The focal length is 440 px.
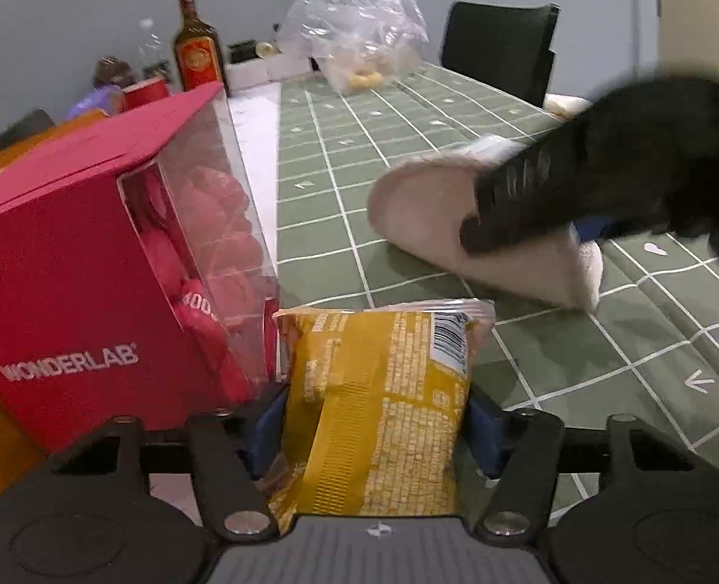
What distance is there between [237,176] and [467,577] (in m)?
0.186

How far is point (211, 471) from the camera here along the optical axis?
0.076 meters

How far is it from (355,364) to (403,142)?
332 mm

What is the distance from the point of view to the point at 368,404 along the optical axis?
117 millimetres

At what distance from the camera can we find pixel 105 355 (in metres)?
0.121

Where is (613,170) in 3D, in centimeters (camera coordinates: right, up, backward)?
(5.3, 2.6, -8.0)

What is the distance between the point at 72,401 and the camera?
13.2 centimetres

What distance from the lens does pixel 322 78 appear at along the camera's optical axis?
78.6 cm

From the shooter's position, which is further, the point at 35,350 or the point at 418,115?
the point at 418,115

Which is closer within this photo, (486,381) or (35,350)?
(35,350)

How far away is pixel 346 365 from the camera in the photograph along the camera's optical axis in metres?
0.124

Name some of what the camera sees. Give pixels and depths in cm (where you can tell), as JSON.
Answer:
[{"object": "yellow snack packet", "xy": [377, 409], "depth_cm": 11.6}, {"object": "slipper", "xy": [436, 225]}, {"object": "black chair", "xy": [501, 48], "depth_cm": 60.5}, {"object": "clear plastic bag", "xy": [362, 12]}, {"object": "brown bottle", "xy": [196, 51], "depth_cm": 72.1}]

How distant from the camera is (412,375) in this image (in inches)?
4.75

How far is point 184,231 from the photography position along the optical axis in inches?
4.72

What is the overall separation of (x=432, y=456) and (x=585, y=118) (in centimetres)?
9.1

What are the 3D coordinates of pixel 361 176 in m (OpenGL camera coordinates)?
(0.002, 0.094, -0.354)

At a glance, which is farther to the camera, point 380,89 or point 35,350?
point 380,89

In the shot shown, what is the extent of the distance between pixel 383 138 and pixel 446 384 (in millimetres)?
355
